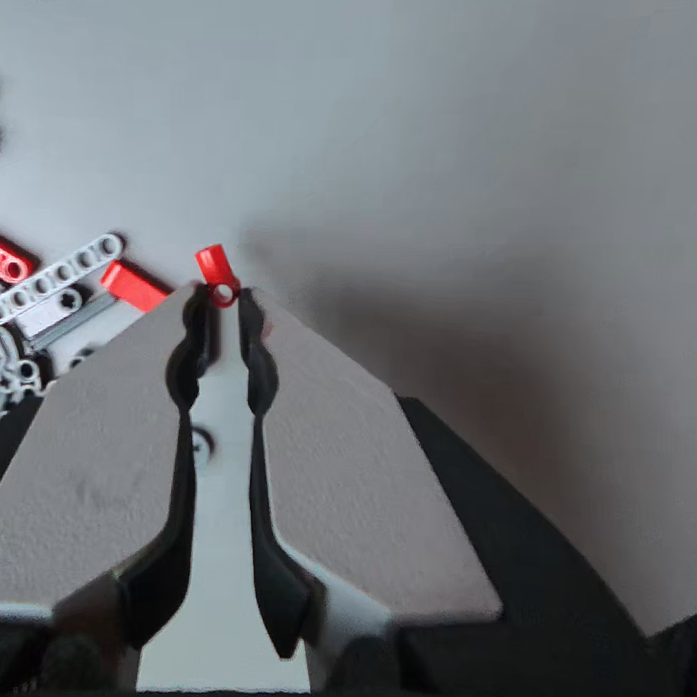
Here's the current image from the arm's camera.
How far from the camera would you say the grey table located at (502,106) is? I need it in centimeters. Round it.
Roughly 17 cm from the viewpoint.
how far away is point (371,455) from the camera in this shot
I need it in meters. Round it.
0.09 m or so.
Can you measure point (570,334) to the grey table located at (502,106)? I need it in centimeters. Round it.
My estimate is 7 cm.
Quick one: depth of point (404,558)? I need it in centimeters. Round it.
Roughly 7 cm from the viewpoint.
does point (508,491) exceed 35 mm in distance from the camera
yep
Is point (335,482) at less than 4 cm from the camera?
nope
